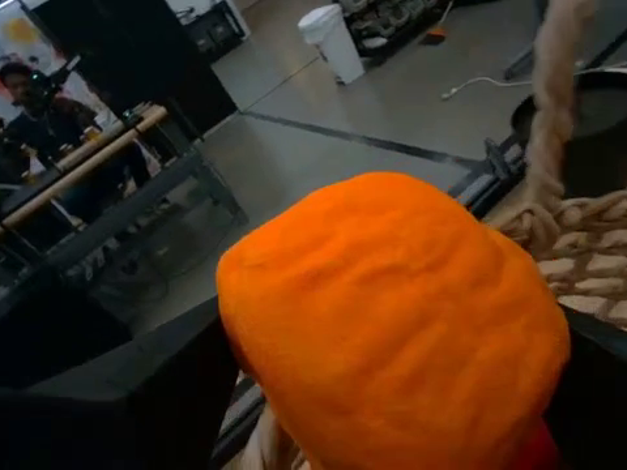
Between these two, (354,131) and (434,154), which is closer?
(434,154)

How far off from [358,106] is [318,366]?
3.513 meters

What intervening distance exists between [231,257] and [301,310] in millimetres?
20

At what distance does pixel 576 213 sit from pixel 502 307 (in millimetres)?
126

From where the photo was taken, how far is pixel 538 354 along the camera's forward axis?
0.067 meters

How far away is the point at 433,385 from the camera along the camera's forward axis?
64mm

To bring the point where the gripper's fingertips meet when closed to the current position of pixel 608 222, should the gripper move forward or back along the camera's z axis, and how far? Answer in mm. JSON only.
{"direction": "forward", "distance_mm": 59}

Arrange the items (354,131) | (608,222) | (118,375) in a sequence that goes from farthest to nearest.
(354,131), (608,222), (118,375)

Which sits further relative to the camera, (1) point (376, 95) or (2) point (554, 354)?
(1) point (376, 95)

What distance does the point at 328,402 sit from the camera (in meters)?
0.065

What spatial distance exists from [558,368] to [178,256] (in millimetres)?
2827

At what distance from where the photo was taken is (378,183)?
0.273 feet

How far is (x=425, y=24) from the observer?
3976mm

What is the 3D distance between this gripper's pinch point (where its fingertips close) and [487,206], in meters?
0.437

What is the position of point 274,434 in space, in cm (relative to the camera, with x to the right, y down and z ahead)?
(-1.3, 6.7, 14.3)

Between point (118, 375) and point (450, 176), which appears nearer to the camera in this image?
point (118, 375)

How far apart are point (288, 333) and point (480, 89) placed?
9.595 feet

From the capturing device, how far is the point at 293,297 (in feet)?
0.229

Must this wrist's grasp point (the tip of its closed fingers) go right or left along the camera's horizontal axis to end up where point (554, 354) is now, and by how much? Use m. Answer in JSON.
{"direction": "right", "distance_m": 0.023}

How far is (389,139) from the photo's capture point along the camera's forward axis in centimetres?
274.2

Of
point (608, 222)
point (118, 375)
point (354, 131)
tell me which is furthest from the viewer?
point (354, 131)

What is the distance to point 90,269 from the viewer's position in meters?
2.461

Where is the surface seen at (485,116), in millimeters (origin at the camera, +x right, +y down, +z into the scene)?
(991, -682, 2370)

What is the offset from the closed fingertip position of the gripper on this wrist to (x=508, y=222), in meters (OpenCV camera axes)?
(0.064, -0.025, 0.065)

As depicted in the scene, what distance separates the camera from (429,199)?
0.261 feet

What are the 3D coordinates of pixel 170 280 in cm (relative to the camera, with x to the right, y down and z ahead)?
(-84.8, 27.0, 258.7)
